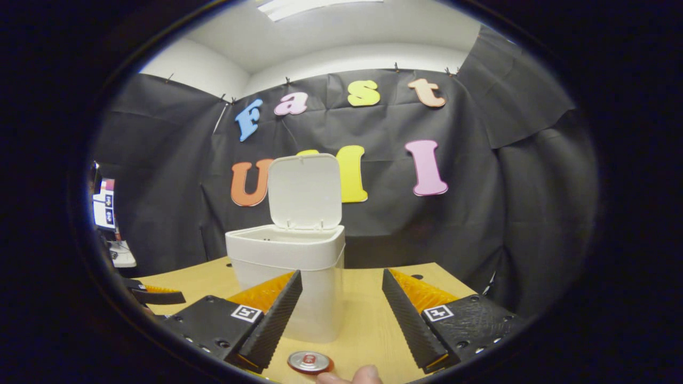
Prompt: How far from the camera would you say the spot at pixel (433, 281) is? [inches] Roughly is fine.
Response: Maybe 20 inches.

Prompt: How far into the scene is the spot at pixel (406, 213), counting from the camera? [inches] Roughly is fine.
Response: 28 inches, roughly.

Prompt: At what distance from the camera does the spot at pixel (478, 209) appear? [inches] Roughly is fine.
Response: Roughly 25 inches from the viewpoint.

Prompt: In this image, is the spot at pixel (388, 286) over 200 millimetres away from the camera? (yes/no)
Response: no

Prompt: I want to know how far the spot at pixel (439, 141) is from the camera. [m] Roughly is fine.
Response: Maybe 0.69 metres.

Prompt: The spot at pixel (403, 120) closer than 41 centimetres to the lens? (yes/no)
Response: no

